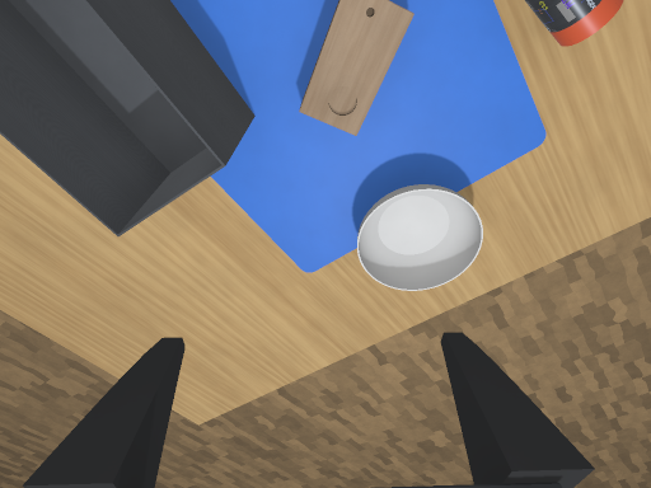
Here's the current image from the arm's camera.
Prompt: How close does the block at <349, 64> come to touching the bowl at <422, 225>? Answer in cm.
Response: around 7 cm

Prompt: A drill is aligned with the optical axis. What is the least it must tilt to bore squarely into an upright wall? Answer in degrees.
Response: around 55°

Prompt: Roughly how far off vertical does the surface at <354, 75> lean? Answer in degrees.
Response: around 90°

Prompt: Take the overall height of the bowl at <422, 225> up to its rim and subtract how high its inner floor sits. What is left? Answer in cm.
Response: around 3 cm

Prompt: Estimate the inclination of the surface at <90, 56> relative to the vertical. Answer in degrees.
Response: around 90°

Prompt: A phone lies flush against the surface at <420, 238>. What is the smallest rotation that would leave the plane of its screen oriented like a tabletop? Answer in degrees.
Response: around 0°

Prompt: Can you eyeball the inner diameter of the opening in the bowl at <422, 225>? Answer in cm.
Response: around 12 cm

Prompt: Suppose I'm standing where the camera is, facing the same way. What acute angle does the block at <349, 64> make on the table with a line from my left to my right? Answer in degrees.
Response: around 67°

